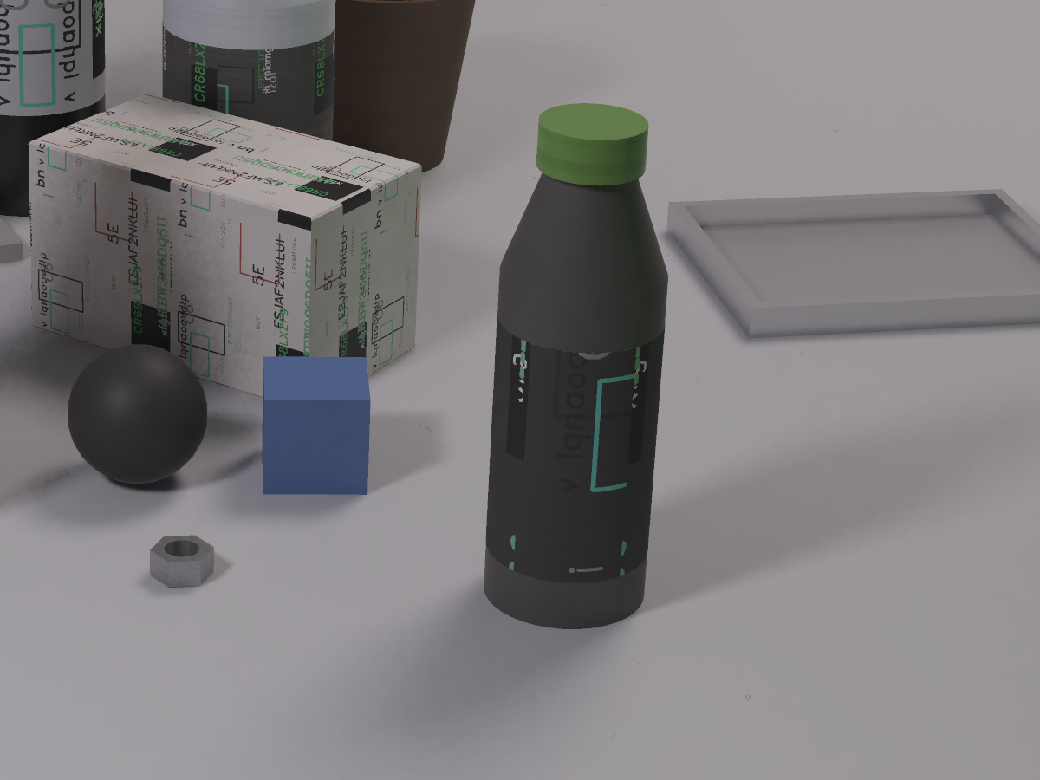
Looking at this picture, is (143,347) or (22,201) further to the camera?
(22,201)

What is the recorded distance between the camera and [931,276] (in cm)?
108.6

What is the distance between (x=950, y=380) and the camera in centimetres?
100.9

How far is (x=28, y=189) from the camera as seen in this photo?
1.100m

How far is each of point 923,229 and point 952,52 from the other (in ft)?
0.789

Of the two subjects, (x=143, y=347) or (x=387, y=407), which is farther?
(x=387, y=407)

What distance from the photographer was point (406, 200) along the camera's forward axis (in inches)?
38.56

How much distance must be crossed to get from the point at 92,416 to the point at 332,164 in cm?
14.2

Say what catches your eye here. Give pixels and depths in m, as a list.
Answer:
- ball (137, 413): 0.880 m
- nut (181, 561): 0.843 m

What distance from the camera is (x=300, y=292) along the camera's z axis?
0.943 metres

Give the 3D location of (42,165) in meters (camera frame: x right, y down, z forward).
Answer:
(-0.160, -0.075, 0.983)

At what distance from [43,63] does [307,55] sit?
11.3cm

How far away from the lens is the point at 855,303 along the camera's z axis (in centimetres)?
103.7

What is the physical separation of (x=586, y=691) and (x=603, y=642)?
28 mm

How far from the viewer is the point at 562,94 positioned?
1266 mm

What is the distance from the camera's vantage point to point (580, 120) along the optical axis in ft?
2.613

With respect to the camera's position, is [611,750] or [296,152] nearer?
[611,750]

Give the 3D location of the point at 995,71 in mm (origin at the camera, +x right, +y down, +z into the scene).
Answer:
(215, -144, 1326)
